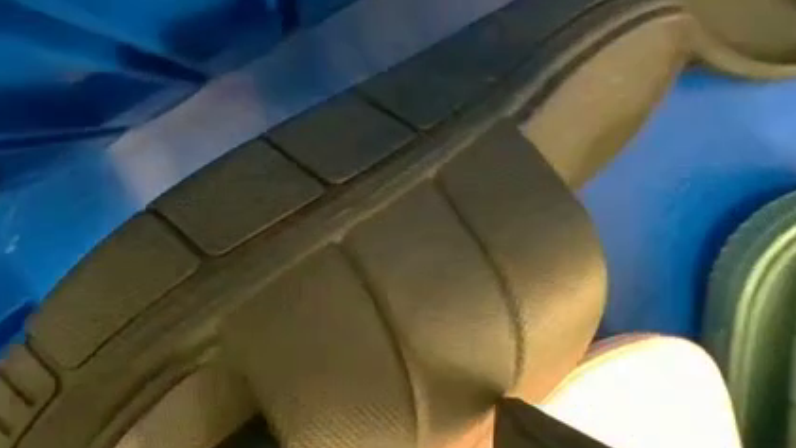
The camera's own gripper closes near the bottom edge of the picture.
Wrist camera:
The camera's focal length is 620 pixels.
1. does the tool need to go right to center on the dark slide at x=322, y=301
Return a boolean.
False
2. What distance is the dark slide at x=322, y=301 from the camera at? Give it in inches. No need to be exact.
Around 4 inches
